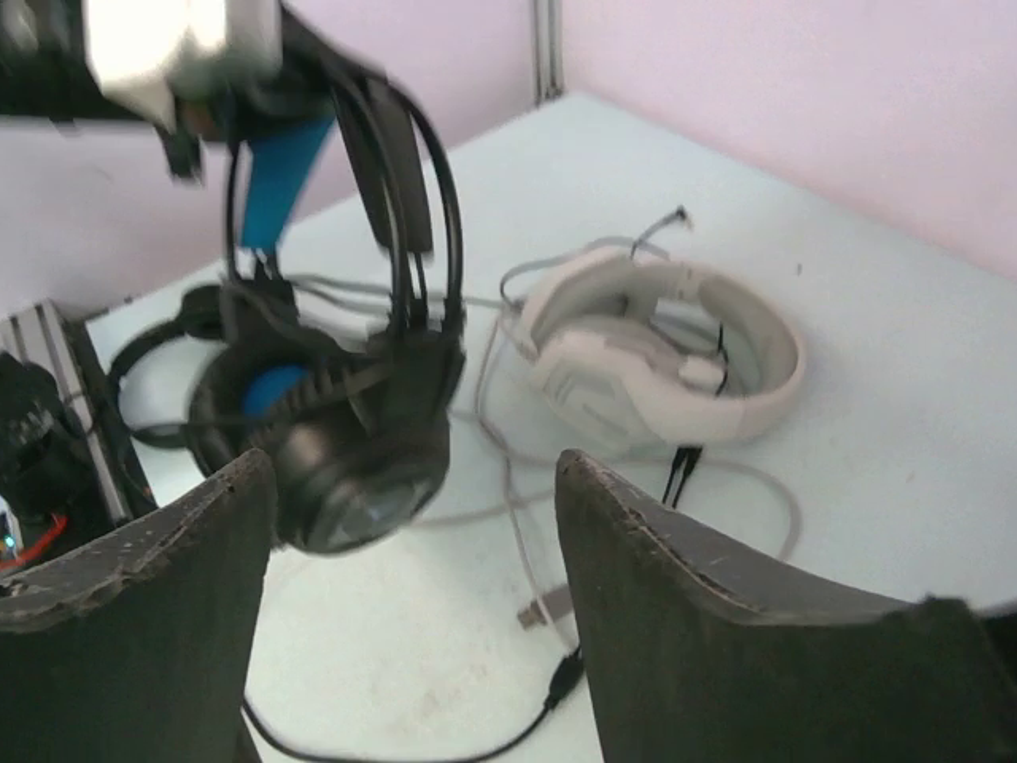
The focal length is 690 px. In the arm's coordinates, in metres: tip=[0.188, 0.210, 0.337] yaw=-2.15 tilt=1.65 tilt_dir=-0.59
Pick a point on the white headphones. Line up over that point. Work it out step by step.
White headphones: pixel (626, 385)
Where the gripper would land: below the image
Gap right in the image ≈ 0.105 m
Gap up in the image ≈ 0.235 m
Image right, in the arm's axes = (cos(yaw), sin(yaw)) = (cos(-2.15), sin(-2.15)) = (-0.547, -0.837)
Image up, in the arm's axes = (-sin(yaw), cos(yaw)) = (0.837, -0.547)
Move = gap right × image right + gap up × image up = 0.105 × (-0.547, -0.837) + 0.235 × (0.837, -0.547) = (0.139, -0.216) m
Target = tip + move = (0.188, 0.210) + (0.139, -0.216) = (0.327, -0.006) m
Distance to move = √(0.139² + (-0.216)²) = 0.257 m
Lined up already (within 0.02 m)? 0.257 ≥ 0.02, so no
